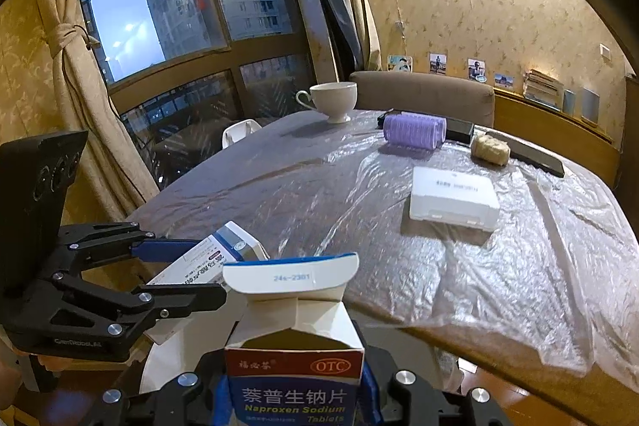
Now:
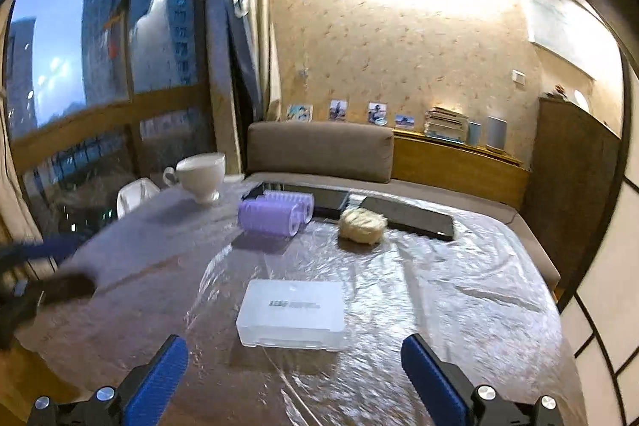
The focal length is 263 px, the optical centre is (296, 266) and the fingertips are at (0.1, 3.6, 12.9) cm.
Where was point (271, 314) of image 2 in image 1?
[438, 190]
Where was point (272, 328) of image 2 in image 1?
[442, 199]
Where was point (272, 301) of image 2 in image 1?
[438, 181]
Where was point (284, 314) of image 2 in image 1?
[450, 191]
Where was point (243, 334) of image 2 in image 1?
[414, 205]
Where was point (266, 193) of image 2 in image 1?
[403, 113]
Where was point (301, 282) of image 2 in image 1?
[458, 173]
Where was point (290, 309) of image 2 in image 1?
[454, 188]
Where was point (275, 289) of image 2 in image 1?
[438, 174]
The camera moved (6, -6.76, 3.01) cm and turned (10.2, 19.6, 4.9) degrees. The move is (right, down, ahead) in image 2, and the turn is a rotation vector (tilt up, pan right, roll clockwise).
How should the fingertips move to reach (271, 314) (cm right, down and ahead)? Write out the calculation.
Match in image 1: (438, 190)
Lens distortion: too large to triangulate
Depth by eye ≈ 18.9 cm
Right of the camera = (x - centre x) * depth / focal length = (271 - 296) * 18.9 / 263 = -1.8 cm
Down from the camera = (y - centre y) * depth / focal length = (314 - 266) * 18.9 / 263 = 3.4 cm
From the fingertips = (right, down, depth) - fingertips = (-1.8, 3.4, 18.9) - (0.1, 3.6, 12.9) = (-1.9, -0.2, 6.0) cm
Is that point where the fingertips would close? no
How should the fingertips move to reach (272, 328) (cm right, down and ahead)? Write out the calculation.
Match in image 1: (442, 199)
Lens distortion: too large to triangulate
Depth by eye ≈ 18.2 cm
Right of the camera = (x - centre x) * depth / focal length = (272 - 296) * 18.2 / 263 = -1.7 cm
Down from the camera = (y - centre y) * depth / focal length = (328 - 266) * 18.2 / 263 = 4.3 cm
From the fingertips = (right, down, depth) - fingertips = (-1.7, 4.3, 18.2) - (0.1, 3.6, 12.9) = (-1.8, 0.7, 5.3) cm
Is that point where the fingertips would close? no
